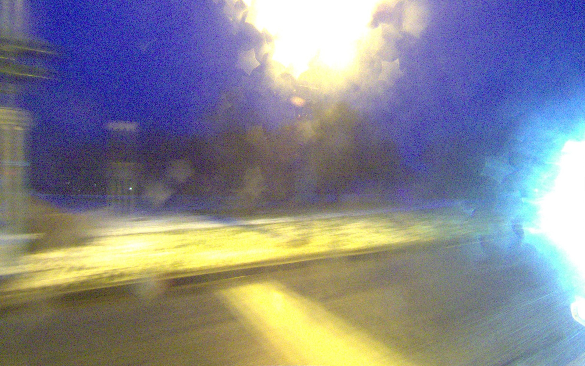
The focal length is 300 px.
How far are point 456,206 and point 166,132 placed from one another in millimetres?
23435

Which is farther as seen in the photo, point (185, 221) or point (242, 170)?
point (242, 170)

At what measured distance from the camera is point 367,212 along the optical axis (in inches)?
707

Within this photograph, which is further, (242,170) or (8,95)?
(242,170)

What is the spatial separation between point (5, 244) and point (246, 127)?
40.3ft

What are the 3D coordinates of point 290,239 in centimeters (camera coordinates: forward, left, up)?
(767, 11, -134)

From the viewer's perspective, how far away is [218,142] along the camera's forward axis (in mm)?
17611

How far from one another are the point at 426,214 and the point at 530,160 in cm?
3780

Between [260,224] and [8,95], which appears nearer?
[8,95]

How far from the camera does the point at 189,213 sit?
15.7 m

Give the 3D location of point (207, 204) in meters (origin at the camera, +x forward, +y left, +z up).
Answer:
(22.59, 6.56, -1.38)

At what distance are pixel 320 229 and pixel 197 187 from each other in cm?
6343

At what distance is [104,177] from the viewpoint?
5880 cm

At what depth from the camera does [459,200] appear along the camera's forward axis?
29834 millimetres

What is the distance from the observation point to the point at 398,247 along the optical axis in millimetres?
7292

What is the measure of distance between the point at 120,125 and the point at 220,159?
1134 cm

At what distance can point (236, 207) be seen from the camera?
20.3 m

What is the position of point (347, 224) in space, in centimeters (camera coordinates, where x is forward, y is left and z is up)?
(1172, -207, -146)

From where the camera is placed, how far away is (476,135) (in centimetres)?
5024

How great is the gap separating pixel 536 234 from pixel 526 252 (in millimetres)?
4282

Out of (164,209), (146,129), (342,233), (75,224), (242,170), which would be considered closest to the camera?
(75,224)

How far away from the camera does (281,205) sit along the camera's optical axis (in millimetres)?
21997

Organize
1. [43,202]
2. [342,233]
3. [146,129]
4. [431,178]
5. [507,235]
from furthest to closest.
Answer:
[431,178], [146,129], [43,202], [507,235], [342,233]
